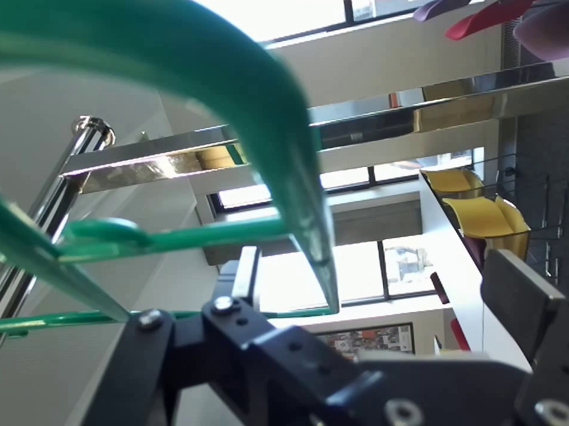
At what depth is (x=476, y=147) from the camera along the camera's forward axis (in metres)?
3.528

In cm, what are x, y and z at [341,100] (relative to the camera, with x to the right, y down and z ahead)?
(47.7, -94.5, 340.1)

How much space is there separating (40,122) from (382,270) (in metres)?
3.669

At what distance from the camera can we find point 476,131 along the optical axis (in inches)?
136.87

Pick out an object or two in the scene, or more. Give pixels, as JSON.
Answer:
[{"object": "green hanger", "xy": [292, 159]}, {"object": "bright window", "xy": [358, 266]}]

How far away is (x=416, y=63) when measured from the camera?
10.581ft

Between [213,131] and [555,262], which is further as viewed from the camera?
[555,262]

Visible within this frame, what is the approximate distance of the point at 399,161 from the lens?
12.808ft

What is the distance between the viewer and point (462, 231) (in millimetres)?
2391

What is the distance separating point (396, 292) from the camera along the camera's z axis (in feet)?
14.985

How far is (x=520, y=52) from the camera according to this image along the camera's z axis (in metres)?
2.887

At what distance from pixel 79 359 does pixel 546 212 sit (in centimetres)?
298.9

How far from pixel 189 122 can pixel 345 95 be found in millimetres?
1373

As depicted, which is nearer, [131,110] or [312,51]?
[131,110]

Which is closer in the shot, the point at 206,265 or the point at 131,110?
the point at 131,110

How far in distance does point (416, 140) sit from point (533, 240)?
122.3 cm

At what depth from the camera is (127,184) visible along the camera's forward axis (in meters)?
0.328

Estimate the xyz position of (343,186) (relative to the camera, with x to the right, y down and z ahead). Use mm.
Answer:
(597, -272, 4083)
